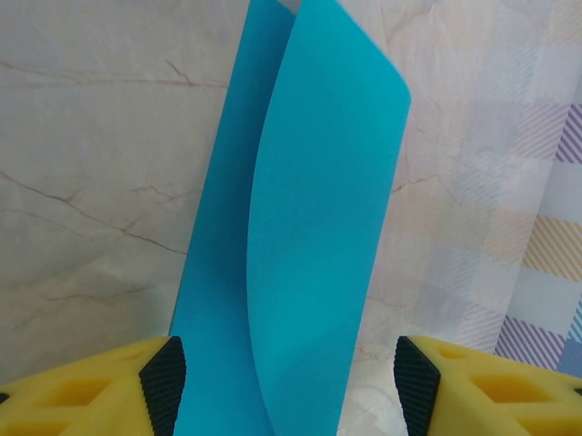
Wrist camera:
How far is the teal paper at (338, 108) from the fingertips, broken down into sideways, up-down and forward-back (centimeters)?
1.8 centimeters right, 5.2 centimeters up, 6.1 centimeters forward
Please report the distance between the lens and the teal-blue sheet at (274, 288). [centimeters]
12.0 centimeters
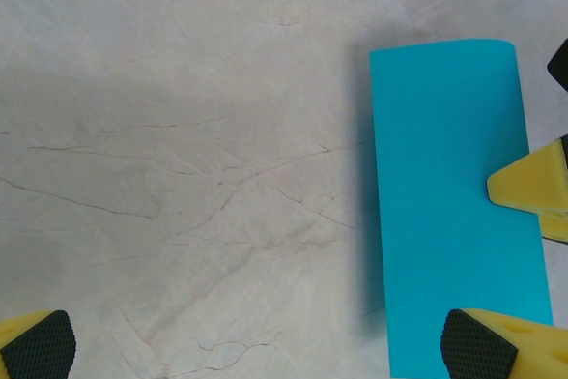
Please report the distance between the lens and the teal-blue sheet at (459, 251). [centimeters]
20.2 centimeters
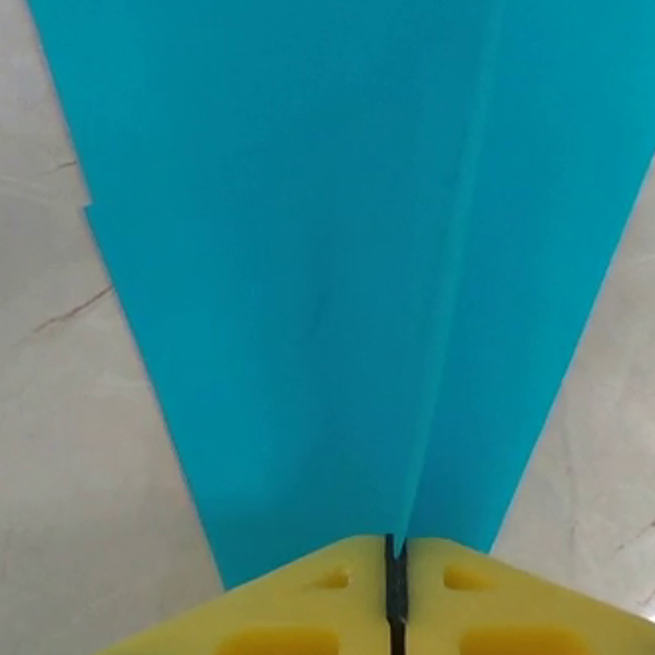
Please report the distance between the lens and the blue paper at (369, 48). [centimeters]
11.4 centimeters
